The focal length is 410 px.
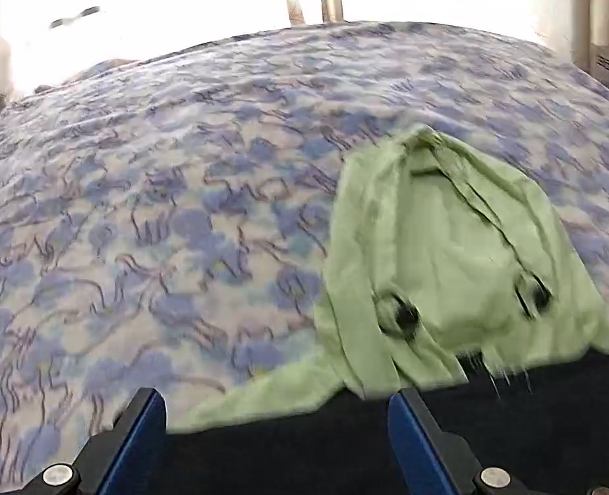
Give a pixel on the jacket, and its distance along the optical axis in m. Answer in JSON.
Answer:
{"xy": [571, 439], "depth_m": 0.201}

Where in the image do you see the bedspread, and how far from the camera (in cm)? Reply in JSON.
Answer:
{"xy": [116, 255], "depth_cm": 38.9}

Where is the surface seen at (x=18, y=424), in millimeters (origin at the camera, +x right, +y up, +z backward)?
(-241, -143, -256)

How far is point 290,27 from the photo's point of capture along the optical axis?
97.3 centimetres

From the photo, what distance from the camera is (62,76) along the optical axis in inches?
38.80

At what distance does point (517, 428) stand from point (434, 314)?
0.107m

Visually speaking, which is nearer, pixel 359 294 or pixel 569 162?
pixel 359 294

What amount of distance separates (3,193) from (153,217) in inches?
12.13

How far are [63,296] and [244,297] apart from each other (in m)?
0.193

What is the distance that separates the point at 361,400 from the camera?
24.3 cm

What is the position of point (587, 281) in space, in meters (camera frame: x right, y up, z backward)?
(0.248, -0.021, -0.292)

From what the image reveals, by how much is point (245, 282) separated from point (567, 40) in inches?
45.53

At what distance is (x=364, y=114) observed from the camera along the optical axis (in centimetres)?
52.4

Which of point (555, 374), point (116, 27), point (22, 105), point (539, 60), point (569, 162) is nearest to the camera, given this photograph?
point (555, 374)

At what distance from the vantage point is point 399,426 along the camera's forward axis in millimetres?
101

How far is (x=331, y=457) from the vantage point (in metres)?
0.208

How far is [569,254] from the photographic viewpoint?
1.029 ft

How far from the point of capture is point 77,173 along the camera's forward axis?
509 mm
